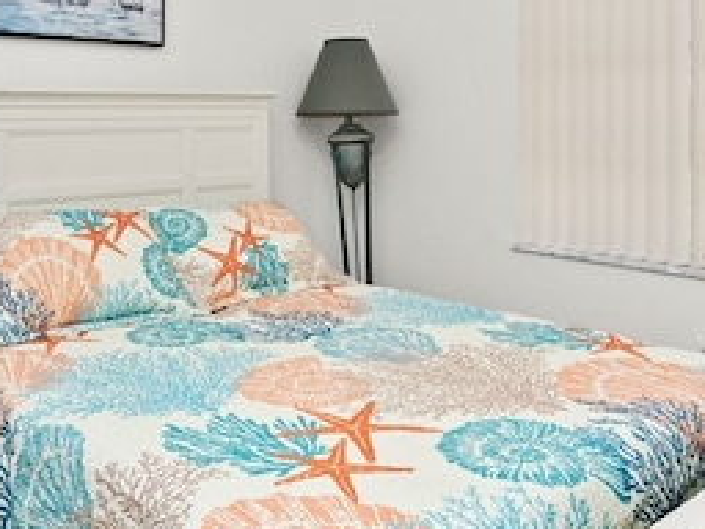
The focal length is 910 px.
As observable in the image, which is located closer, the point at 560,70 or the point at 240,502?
the point at 240,502

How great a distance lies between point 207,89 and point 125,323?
141cm

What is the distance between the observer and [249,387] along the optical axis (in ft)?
6.77

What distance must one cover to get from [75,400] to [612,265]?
231 centimetres

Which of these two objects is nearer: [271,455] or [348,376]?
[271,455]

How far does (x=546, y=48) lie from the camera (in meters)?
3.67

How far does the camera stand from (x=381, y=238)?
4.39 meters

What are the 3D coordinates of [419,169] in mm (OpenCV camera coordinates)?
(295, -435, 4183)

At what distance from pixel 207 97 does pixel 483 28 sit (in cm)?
120

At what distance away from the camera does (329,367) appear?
223 cm

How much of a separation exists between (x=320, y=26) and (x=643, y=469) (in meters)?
2.89

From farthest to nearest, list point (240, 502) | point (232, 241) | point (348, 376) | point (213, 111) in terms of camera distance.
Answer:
point (213, 111) → point (232, 241) → point (348, 376) → point (240, 502)

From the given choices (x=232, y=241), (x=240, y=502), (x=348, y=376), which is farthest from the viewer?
(x=232, y=241)

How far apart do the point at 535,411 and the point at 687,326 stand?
5.59 feet

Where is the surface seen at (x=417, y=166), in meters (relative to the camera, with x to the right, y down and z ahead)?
(0.28, -0.45, 4.20)

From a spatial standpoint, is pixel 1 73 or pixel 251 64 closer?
pixel 1 73

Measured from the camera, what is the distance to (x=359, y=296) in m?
3.06

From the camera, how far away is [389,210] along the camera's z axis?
4334 mm

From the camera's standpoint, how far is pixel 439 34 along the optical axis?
4.02 metres

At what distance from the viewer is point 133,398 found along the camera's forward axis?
1961 millimetres

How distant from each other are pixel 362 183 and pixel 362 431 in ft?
7.94

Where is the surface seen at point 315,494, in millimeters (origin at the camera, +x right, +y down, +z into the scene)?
(-65, 376, 1514)

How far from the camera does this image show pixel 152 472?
5.24 ft
